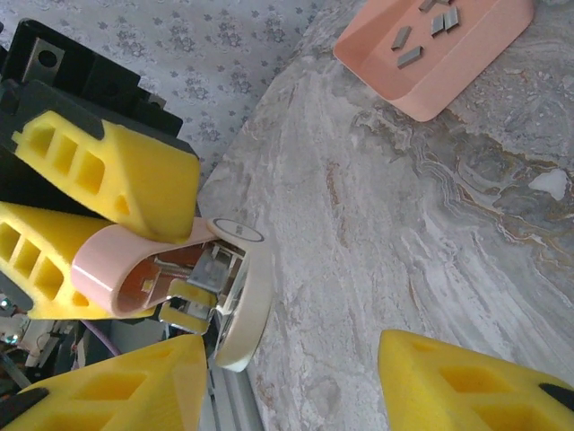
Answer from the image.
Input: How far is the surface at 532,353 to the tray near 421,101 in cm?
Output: 19.8
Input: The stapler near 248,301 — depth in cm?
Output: 11.1
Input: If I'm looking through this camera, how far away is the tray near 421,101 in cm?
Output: 28.8
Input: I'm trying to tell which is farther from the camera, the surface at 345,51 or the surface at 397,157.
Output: surface at 345,51
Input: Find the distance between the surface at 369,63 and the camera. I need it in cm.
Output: 41.7
